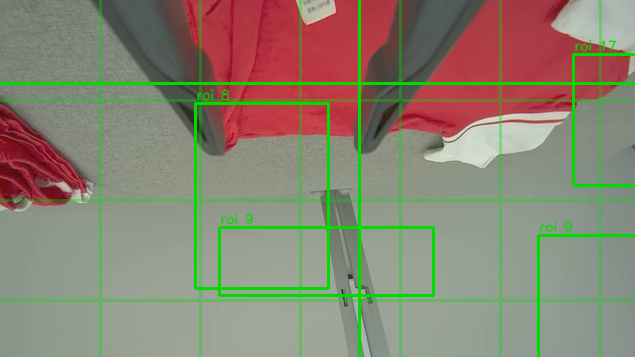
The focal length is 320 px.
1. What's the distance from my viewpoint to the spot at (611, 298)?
about 78.9 cm
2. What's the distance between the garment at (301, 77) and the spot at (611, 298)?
about 96.7 cm
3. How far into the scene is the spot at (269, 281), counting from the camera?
about 70.7 cm
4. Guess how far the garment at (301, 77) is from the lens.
about 27.3 cm
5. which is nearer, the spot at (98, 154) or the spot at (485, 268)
the spot at (98, 154)
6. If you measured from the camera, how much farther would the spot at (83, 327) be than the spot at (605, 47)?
about 32.1 cm
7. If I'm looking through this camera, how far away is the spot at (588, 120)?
about 43.5 cm
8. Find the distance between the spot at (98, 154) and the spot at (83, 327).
about 49.0 cm
